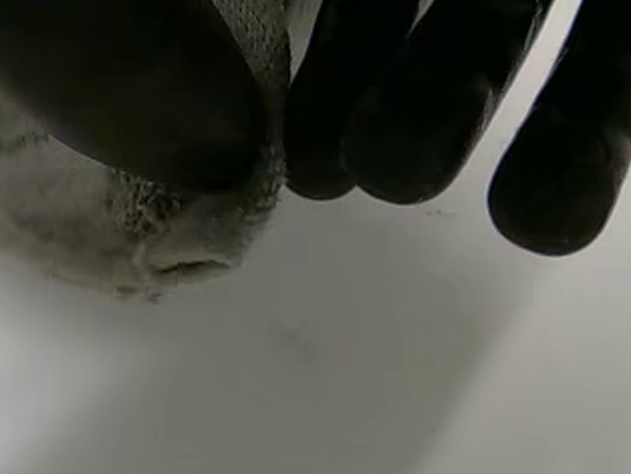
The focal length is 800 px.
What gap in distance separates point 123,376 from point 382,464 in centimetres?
6.9

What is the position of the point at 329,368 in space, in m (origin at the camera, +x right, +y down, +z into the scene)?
(0.004, 0.034, 0.208)

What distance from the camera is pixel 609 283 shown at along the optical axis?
9.73 inches

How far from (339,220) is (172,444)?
0.259 feet

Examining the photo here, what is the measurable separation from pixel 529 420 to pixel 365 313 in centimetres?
5.4

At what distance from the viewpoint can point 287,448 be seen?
0.20 m

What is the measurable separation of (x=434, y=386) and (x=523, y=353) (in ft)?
0.10

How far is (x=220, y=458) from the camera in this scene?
0.19 m

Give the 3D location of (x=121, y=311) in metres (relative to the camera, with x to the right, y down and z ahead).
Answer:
(-0.048, 0.019, 0.197)

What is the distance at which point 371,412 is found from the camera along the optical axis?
0.677 ft

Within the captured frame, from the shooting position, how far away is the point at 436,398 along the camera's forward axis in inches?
8.39

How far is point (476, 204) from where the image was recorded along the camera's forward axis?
24.5 centimetres

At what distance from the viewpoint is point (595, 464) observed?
220 mm

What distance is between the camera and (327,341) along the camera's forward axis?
0.691 feet

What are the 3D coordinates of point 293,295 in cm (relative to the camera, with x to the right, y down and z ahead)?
(-0.6, 1.6, 21.4)

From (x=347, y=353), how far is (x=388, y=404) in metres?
0.02

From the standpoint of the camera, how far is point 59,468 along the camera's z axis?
0.589ft
